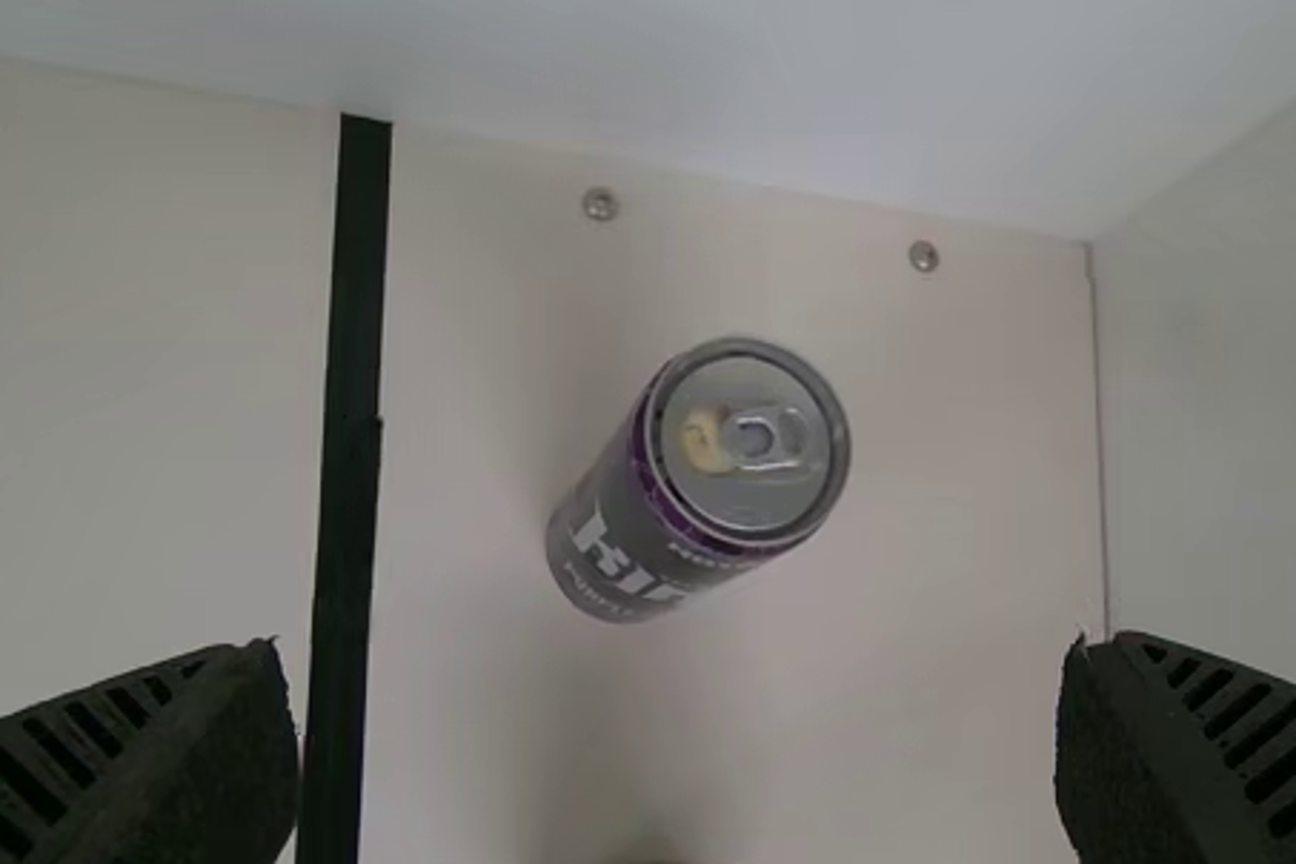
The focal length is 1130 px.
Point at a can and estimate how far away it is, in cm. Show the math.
Pixel: (728, 467)
Endpoints: (618, 430), (782, 550)
Apparent span = sqrt((782 - 618)^2 + (550 - 430)^2) = 203 px
Physical span ≈ 5.1 cm
Depth = focal length * physical span / apparent span = 1130 * 5.1 / 203 = 28.4 cm
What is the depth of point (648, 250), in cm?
44.3
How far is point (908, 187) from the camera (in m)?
0.47
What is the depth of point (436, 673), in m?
0.40
